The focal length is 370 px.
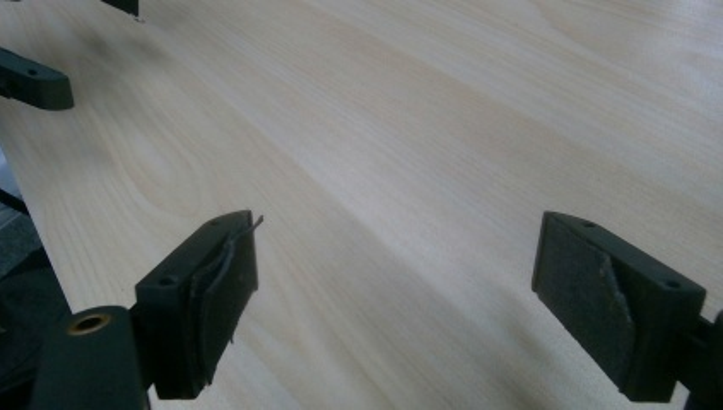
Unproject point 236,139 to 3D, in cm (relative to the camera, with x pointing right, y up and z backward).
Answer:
(-6.1, 3.2, -18.1)

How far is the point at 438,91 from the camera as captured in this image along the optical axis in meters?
0.17

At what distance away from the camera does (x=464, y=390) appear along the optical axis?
112 millimetres

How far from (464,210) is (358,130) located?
61 millimetres

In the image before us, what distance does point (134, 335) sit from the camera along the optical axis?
62mm

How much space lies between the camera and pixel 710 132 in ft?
0.45

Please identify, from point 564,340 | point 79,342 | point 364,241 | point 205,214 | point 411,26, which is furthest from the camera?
point 411,26

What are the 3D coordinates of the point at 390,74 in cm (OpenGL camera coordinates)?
(1.4, 6.4, -18.2)

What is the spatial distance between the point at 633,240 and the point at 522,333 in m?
0.05

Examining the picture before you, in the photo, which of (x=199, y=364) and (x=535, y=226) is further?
(x=535, y=226)

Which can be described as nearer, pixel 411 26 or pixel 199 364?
pixel 199 364

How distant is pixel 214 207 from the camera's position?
16.3 cm

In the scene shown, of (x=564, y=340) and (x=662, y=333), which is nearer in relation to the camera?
(x=662, y=333)

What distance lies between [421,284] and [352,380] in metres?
0.04

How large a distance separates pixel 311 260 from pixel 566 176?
3.97 inches

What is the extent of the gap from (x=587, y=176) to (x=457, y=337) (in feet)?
0.25

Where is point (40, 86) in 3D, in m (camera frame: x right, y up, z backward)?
(-0.142, 0.053, -0.163)

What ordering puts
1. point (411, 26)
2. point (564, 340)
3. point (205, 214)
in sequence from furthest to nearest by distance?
point (411, 26) → point (205, 214) → point (564, 340)

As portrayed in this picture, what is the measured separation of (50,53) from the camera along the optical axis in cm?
25.2

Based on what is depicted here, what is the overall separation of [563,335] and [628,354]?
51mm

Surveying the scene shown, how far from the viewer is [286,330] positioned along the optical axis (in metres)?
0.13

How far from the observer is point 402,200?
0.15 meters

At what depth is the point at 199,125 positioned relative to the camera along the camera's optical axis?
0.625 ft
